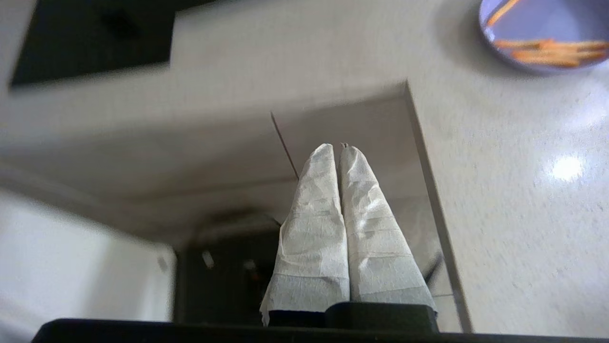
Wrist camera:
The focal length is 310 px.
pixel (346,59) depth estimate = 47 centimeters
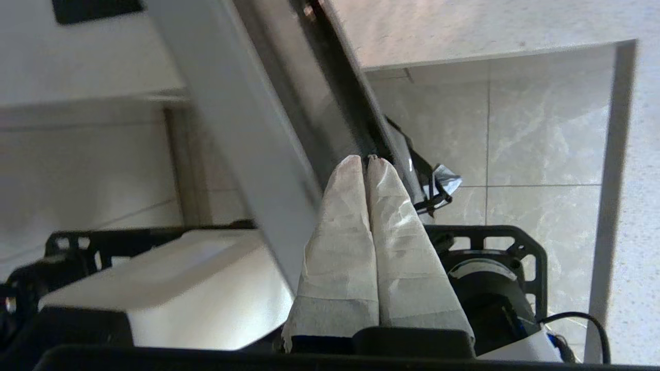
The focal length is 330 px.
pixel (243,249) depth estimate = 41 centimeters
